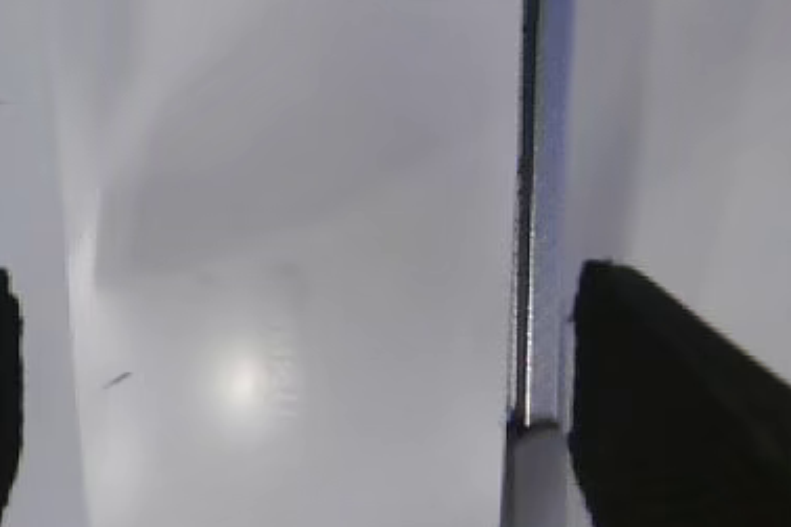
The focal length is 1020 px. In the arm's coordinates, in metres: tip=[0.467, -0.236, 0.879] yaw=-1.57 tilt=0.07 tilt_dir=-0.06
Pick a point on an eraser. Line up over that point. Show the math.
Eraser: at (287, 220)
Where the gripper would land: (288, 233)
Error right in the picture ≈ 0.000 m
Error up in the picture ≈ 0.002 m
Picture right, in the arm's axes = (cos(yaw), sin(yaw)) = (cos(-1.57), sin(-1.57)) = (0.001, -1.000)
Picture up, in the arm's axes = (-sin(yaw), cos(yaw)) = (1.000, 0.001)
Move = error right · picture right + error up · picture up = 0.000 · (0.001, -1.000) + 0.002 · (1.000, 0.001) = (0.002, 0.000) m
Target = tip + move = (0.467, -0.236) + (0.002, 0.000) = (0.469, -0.236) m
Distance to move = √(0.002² + 0.000²) = 0.002 m
Lined up already (within 0.02 m)? 0.002 < 0.02, so yes
